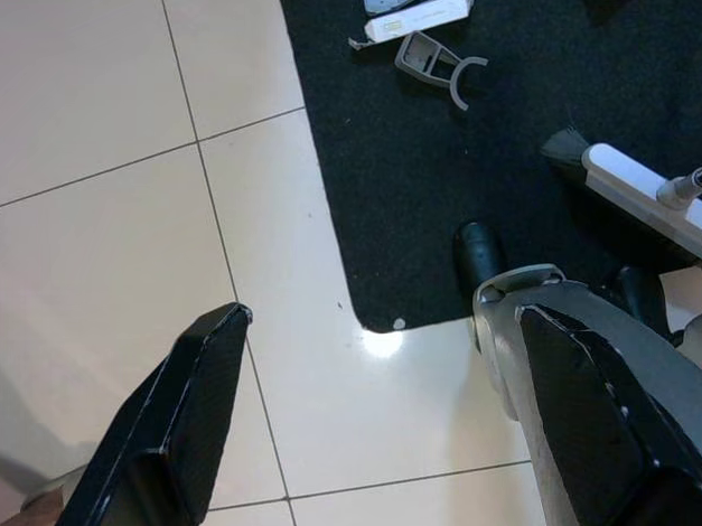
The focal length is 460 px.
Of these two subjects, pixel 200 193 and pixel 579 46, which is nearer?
pixel 579 46

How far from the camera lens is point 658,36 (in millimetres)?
581

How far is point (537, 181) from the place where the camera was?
2.027ft

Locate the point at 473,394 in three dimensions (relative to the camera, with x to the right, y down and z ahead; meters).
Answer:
(0.178, 0.192, 0.662)

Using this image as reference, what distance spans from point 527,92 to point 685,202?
249mm

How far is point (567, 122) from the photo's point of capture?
1.985ft

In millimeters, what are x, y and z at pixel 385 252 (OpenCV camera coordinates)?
(51, -16, 666)

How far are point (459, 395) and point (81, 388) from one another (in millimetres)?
652

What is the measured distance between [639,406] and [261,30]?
2.389ft

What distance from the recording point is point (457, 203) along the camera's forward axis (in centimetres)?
64.1

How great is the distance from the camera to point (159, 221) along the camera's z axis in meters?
0.726

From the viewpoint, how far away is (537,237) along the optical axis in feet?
2.049

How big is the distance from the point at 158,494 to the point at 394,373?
0.630 metres

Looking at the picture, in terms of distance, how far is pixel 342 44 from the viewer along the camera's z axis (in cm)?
64.9

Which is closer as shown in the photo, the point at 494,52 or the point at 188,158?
the point at 494,52

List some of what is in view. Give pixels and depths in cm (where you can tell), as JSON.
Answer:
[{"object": "grey clip", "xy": [441, 63], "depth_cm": 61.5}, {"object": "cream tiles", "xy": [129, 217]}]

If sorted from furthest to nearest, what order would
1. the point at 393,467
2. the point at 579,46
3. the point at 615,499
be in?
the point at 393,467 → the point at 579,46 → the point at 615,499

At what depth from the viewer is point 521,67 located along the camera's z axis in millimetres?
608
